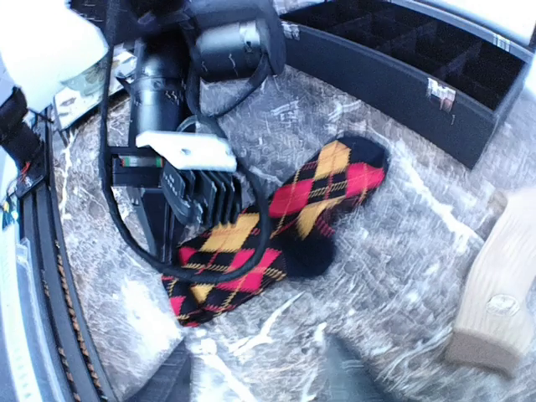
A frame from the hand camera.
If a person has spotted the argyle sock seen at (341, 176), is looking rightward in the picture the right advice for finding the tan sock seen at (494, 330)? Yes
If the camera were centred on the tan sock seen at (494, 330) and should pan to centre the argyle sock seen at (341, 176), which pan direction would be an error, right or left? Right
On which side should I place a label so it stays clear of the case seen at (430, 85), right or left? Left
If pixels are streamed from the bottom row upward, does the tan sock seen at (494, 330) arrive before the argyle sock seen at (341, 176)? Yes
